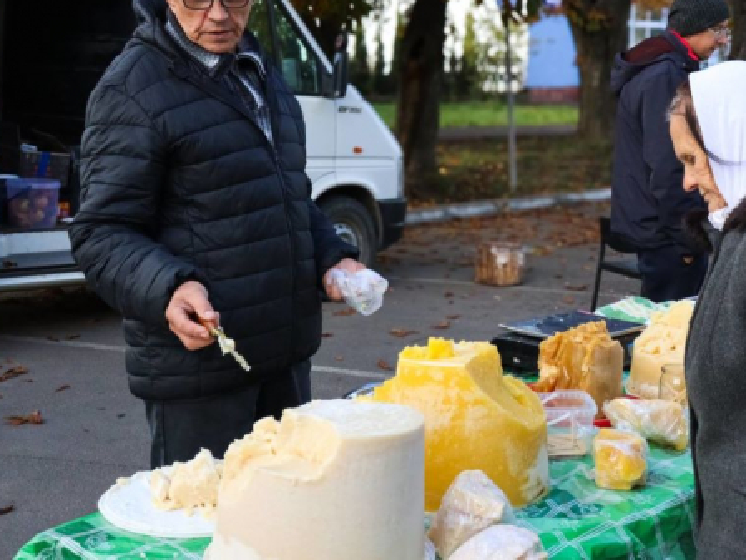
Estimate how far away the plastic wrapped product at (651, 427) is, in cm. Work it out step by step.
Edge pixels: (603, 406), (689, 433)
Actual size ≈ 23.1 cm
Size in pixels = √((689 - 603)² + (433 - 406)²) = 90 px
Focal length ≈ 1150 px
Depth = focal length · actual size / size in pixels = 1150 · 23.1 / 90 = 295.2 cm
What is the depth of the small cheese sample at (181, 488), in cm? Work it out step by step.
Edge pixels: (148, 478), (220, 478)
Actual size ≈ 15.0 cm
Size in pixels = 220 - 148 = 72 px
Depth = focal length · actual size / size in pixels = 1150 · 15.0 / 72 = 239.6 cm
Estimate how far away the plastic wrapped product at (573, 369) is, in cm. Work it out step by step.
Edge pixels: (600, 320), (600, 414)
Actual size ≈ 26.5 cm
Size in pixels = 414 - 320 = 94 px
Depth = focal length · actual size / size in pixels = 1150 · 26.5 / 94 = 324.2 cm
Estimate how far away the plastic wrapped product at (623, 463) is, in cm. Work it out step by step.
Edge pixels: (618, 429), (618, 490)
Actual size ≈ 14.1 cm
Size in pixels = 490 - 429 = 61 px
Depth = focal length · actual size / size in pixels = 1150 · 14.1 / 61 = 265.8 cm
